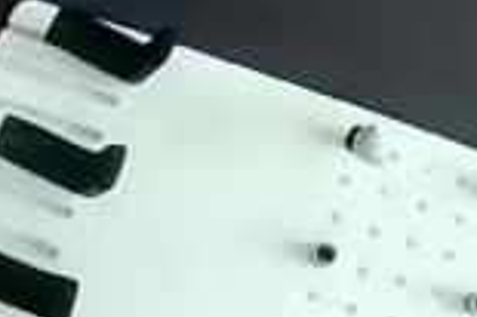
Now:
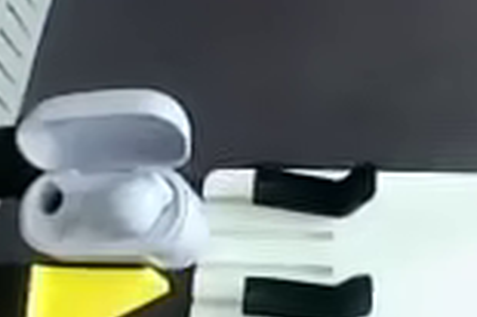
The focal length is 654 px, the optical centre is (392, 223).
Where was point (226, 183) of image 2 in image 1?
[32, 14]
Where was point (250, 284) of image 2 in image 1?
[8, 123]
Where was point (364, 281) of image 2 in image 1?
[118, 153]
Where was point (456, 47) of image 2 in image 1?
out of view
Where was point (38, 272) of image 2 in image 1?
out of view
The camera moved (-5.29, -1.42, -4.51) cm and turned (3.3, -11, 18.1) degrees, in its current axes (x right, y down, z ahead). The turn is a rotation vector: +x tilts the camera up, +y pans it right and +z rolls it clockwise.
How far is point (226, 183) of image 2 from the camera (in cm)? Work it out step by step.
Same point in image 1: (32, 14)
Lens distortion: too large to triangulate
Depth ≈ 37.3 cm
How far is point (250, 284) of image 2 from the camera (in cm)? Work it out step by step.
Same point in image 1: (8, 123)
Lens distortion: too large to triangulate
Depth ≈ 33.0 cm
